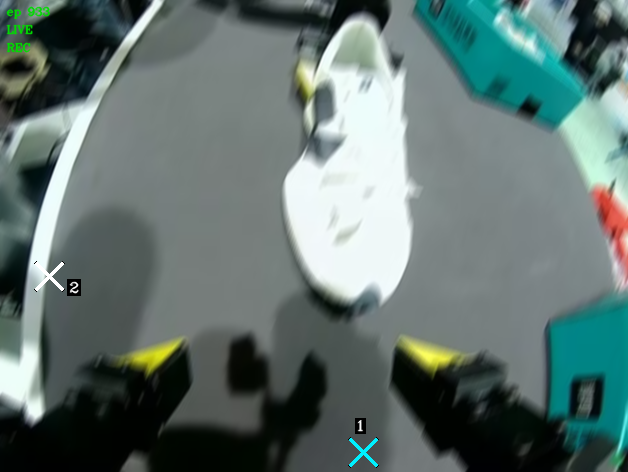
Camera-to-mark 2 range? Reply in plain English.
I'd say 21.1 cm.
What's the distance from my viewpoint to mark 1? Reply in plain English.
It's roughly 20.6 cm from the lens.
